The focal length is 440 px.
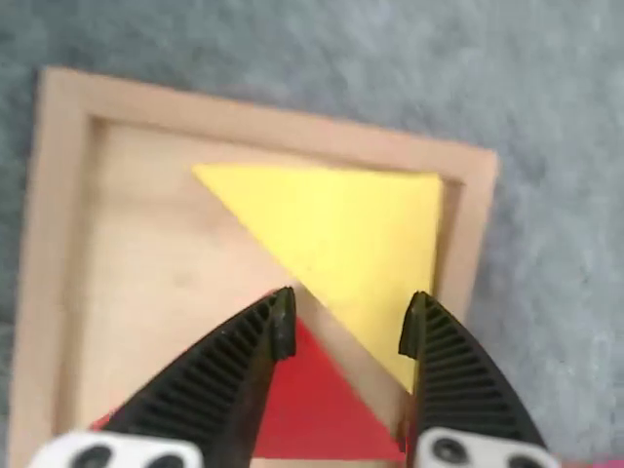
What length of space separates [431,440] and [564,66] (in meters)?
0.125

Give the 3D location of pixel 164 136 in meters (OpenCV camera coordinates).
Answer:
(-0.041, -0.026, 0.126)

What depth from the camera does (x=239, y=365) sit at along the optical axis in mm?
100

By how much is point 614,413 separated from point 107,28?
0.217m

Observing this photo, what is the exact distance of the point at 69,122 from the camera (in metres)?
0.118

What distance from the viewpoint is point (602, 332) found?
160 mm

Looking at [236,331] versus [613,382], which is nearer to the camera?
[236,331]

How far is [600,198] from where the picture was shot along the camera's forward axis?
15.0cm

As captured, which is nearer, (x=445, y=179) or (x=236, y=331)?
(x=236, y=331)

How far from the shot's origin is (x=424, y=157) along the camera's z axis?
0.453 ft

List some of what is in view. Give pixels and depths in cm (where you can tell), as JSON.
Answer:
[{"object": "yellow triangle", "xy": [351, 224]}, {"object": "square wooden tray", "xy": [263, 122], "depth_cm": 12.8}, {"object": "red triangle", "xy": [312, 400]}]

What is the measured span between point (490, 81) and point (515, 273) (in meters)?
0.063

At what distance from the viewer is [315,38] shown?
0.135 meters

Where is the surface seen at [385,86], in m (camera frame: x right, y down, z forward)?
(0.024, -0.044, 0.138)

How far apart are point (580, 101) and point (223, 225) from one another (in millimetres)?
120

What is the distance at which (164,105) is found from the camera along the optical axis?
122 millimetres

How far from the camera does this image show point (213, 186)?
13.0 centimetres

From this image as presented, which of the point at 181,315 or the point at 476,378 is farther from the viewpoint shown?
the point at 181,315
